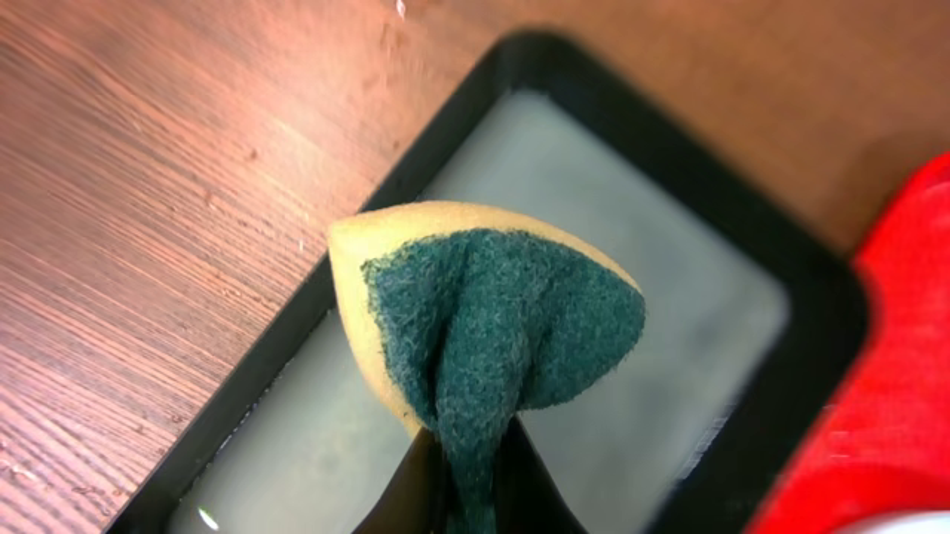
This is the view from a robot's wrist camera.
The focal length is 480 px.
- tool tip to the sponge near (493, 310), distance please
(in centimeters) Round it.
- 3 centimeters, roughly.
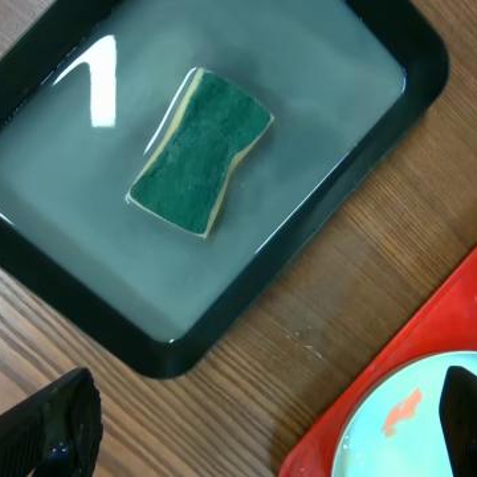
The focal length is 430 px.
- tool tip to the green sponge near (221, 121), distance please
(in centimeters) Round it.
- 19 centimeters, roughly.
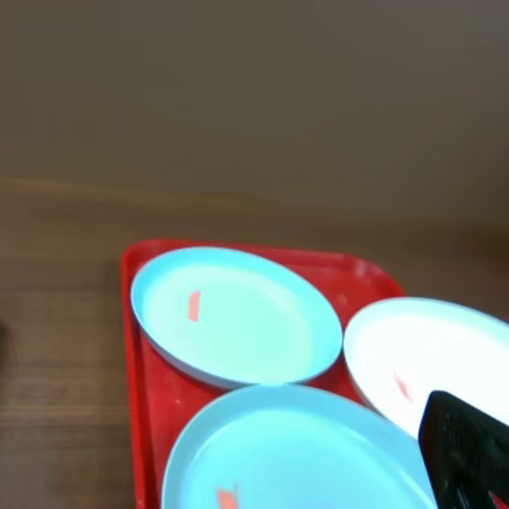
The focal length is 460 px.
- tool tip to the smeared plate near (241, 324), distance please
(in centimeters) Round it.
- 32 centimeters, roughly.
